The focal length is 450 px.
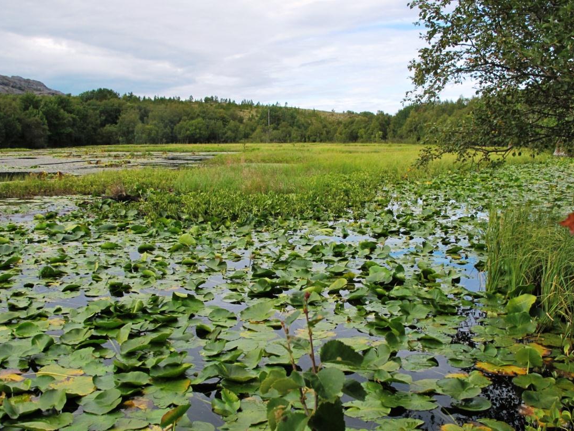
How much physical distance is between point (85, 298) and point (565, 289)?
4568mm

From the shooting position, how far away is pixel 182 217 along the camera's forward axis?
848 cm

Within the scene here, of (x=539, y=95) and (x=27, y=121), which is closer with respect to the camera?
(x=539, y=95)

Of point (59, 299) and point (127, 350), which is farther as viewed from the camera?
point (59, 299)

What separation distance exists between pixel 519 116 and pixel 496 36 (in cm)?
97

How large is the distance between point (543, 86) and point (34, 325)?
5392 mm

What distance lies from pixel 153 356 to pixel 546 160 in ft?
80.8

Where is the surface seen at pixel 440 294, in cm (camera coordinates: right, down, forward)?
(142, 74, 419)

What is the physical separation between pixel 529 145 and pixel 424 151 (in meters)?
1.33

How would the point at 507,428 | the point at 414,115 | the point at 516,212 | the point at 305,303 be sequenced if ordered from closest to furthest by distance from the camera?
the point at 305,303
the point at 507,428
the point at 516,212
the point at 414,115

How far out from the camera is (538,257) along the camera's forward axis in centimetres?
454

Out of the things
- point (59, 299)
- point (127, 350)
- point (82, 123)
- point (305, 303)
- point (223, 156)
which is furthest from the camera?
point (82, 123)

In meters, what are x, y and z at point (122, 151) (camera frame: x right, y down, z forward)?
(-14.89, -5.75, 41.40)

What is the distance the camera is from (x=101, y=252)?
6.21 metres

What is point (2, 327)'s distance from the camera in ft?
12.5

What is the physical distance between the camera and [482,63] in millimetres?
5605

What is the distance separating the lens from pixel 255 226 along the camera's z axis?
25.7 feet

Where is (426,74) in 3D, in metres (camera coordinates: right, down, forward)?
(1.95, -1.97, 6.30)

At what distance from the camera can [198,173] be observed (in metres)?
12.9

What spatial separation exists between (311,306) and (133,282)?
206 centimetres

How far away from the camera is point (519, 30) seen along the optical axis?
201 inches

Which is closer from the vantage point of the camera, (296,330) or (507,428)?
(507,428)

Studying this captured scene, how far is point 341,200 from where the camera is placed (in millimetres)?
10017
